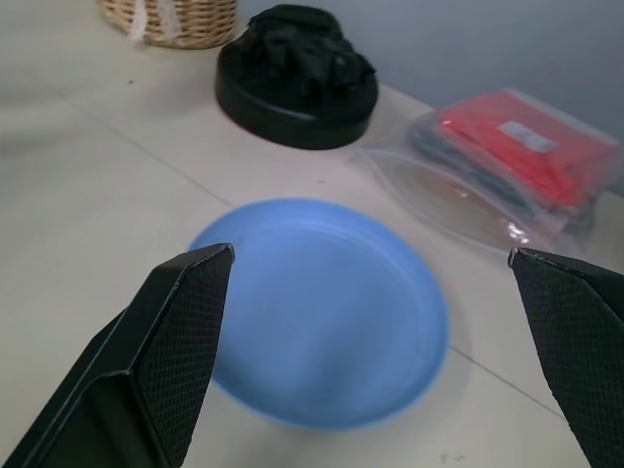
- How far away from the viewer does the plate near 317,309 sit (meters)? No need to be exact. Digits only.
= 0.29
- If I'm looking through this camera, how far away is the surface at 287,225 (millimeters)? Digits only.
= 336
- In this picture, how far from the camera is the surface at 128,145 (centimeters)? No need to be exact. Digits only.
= 38
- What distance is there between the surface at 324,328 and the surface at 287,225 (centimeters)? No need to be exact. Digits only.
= 10
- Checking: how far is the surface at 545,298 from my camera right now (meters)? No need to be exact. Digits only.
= 0.09
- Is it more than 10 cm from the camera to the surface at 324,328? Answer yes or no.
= Yes
